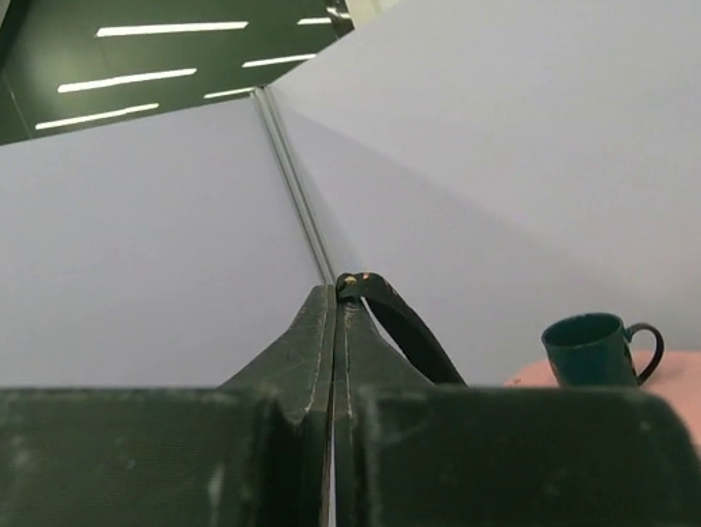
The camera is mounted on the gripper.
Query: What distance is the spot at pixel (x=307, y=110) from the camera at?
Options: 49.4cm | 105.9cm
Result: 105.9cm
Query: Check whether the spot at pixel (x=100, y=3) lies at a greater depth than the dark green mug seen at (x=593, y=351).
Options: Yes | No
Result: Yes
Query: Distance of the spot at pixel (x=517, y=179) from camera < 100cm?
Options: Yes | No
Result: Yes
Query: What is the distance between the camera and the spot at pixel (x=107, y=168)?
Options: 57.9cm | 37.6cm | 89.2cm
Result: 89.2cm
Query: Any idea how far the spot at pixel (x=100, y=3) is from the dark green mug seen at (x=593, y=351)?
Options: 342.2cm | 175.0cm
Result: 342.2cm
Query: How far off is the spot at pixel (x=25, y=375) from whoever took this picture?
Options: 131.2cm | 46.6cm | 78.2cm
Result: 78.2cm
